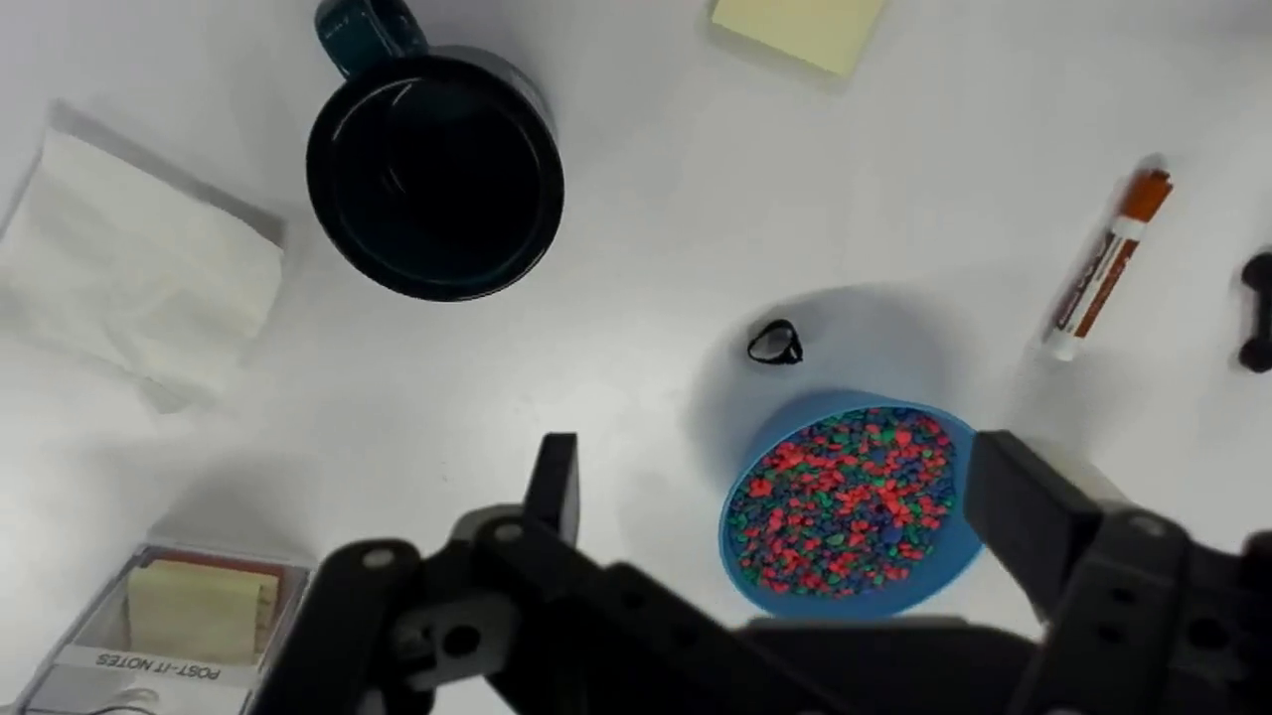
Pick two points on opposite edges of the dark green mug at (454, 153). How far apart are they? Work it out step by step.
Physical size ≈ 10.2 cm
Endpoints: (307, 144), (560, 160)
Apparent size = √((560 − 307)² + (160 − 144)²) = 254 px
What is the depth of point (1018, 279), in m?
0.456
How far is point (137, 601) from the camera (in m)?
0.448
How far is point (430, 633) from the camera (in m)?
0.110
